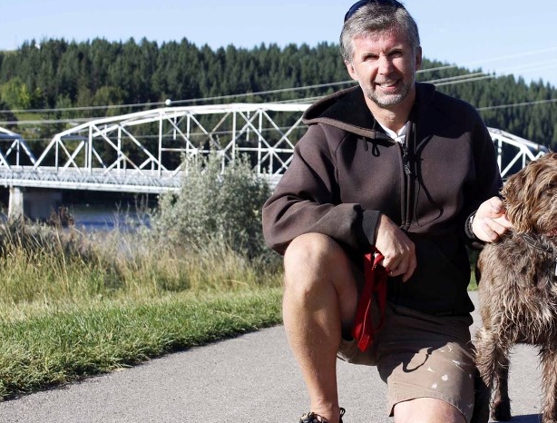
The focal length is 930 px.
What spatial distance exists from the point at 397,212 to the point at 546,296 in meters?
0.85

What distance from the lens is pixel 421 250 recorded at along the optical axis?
4.66 m

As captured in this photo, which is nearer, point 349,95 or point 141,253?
point 349,95

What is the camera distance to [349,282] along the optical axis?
4.48 metres

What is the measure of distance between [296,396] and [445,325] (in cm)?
146

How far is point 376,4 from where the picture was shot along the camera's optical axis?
15.4 feet

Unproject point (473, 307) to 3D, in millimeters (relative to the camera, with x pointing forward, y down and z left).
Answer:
(4976, 512, -1040)

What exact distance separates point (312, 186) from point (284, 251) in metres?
0.35

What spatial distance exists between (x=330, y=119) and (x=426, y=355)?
1.27 meters

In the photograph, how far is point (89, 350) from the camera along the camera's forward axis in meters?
6.51

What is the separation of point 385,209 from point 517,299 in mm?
804

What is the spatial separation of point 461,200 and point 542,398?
1042 millimetres

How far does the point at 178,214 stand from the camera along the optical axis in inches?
736

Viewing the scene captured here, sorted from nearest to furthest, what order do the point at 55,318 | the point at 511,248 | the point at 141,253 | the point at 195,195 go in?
the point at 511,248, the point at 55,318, the point at 141,253, the point at 195,195

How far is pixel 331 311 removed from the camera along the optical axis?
14.6 ft

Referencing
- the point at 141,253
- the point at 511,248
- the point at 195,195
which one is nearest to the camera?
the point at 511,248

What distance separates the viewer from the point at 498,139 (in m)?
79.4

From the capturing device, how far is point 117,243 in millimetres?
13980

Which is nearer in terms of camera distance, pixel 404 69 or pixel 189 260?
pixel 404 69

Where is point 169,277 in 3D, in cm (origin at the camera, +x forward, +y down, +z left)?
(1255, 88, 147)

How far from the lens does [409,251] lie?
4.38m

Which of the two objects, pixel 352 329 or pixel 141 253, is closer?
pixel 352 329

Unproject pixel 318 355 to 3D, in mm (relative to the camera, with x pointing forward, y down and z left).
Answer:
(4465, 689, -193)
